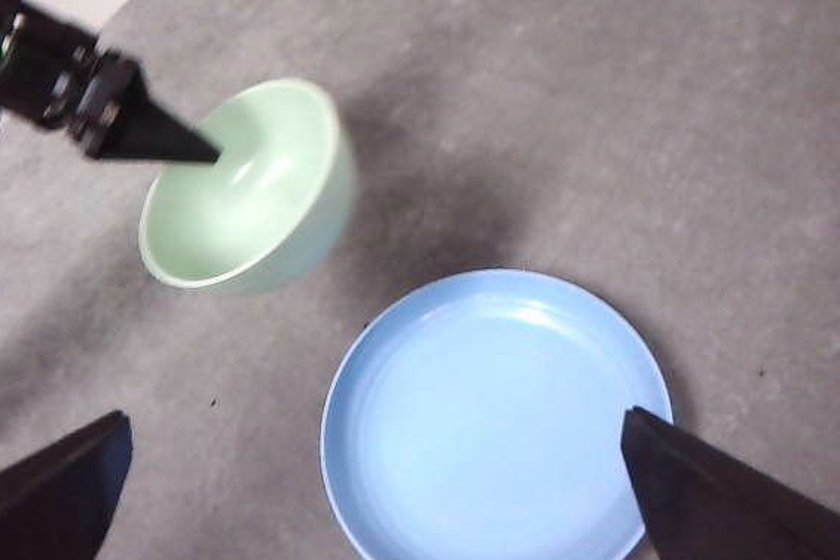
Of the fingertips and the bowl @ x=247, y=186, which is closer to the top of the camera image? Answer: the bowl @ x=247, y=186
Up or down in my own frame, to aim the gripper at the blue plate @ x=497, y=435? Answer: down
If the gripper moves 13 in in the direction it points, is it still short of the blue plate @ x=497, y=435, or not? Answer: no
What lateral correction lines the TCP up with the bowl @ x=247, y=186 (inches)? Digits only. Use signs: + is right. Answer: -3.3
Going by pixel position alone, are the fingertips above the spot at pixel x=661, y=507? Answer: yes
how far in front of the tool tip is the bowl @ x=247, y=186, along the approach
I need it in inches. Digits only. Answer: 12.4
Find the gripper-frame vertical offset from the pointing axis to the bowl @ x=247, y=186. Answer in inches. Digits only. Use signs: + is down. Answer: 1.3
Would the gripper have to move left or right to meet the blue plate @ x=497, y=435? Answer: right
